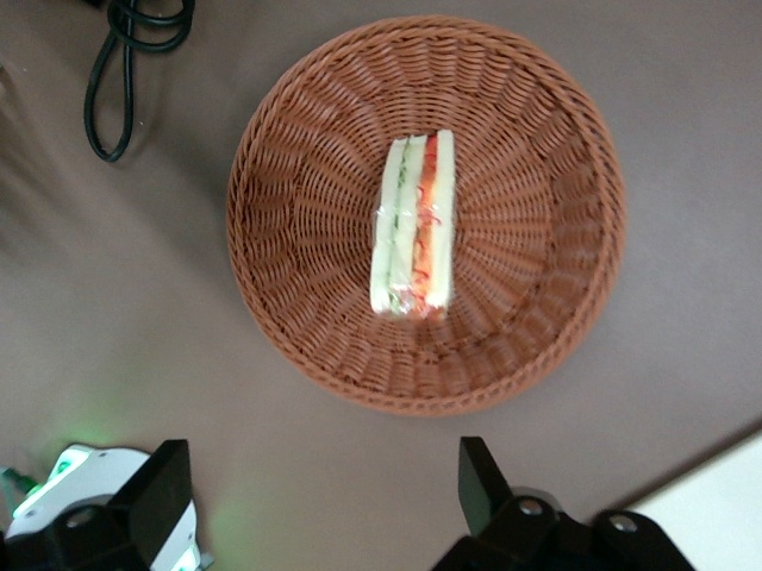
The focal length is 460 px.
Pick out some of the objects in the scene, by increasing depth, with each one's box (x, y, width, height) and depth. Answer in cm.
1. wrapped sandwich: [370, 130, 85, 189]; 29.1 cm
2. brown wicker basket: [227, 17, 398, 399]; 35.8 cm

